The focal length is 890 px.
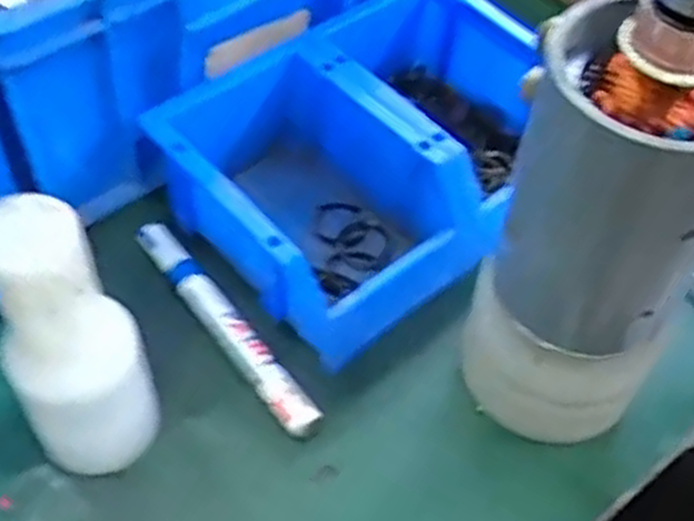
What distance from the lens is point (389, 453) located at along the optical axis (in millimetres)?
425

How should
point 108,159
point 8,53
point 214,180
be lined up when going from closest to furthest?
point 8,53 < point 214,180 < point 108,159

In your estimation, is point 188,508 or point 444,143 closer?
point 188,508

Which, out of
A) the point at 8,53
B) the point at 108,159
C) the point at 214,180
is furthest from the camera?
the point at 108,159

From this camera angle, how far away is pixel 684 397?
17.89 inches

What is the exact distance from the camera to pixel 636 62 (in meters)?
0.28

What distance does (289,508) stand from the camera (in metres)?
0.41

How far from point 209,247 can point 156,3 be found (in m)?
0.13

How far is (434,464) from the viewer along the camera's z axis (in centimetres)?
42.3

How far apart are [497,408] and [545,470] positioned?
0.04 metres

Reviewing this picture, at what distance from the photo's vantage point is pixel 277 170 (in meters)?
0.53

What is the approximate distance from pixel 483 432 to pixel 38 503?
20.9cm

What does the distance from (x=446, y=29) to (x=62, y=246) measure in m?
0.30

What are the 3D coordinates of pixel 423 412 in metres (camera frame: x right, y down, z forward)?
(0.038, 0.075, 0.438)

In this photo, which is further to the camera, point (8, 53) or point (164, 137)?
point (164, 137)

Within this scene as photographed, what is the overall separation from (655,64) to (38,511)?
12.48 inches

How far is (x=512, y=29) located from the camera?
50.4 centimetres

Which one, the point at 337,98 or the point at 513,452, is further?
the point at 337,98

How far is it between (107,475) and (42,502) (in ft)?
0.10

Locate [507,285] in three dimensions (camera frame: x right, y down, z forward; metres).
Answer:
(0.084, 0.013, 0.461)

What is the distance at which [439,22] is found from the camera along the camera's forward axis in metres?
0.53

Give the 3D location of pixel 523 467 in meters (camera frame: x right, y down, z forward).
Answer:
(0.085, 0.099, 0.425)

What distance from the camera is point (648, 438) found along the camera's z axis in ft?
1.43
